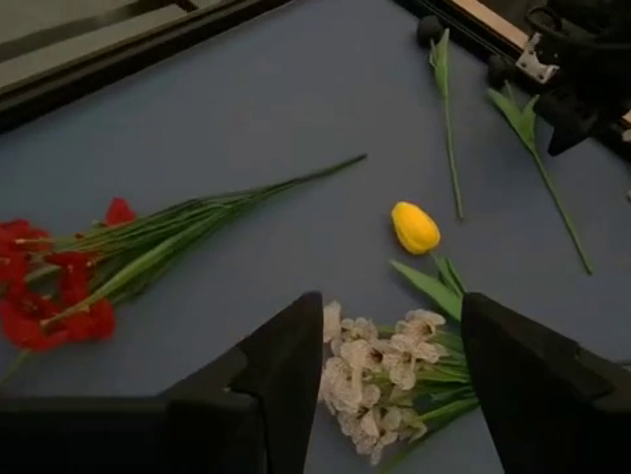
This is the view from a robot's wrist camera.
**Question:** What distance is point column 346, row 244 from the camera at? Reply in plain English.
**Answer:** Around 14.0 inches.

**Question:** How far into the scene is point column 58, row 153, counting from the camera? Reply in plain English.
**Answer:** About 13.0 inches.

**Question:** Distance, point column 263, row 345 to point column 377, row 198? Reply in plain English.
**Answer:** ~13.1 inches

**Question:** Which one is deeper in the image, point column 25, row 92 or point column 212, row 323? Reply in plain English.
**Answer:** Point column 25, row 92 is further.

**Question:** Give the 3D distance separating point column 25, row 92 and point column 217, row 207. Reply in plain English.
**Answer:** Approximately 6.5 inches.

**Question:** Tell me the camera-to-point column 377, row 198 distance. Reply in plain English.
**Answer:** Estimated at 15.6 inches.

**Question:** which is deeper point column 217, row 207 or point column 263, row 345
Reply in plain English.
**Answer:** Point column 217, row 207 is deeper.

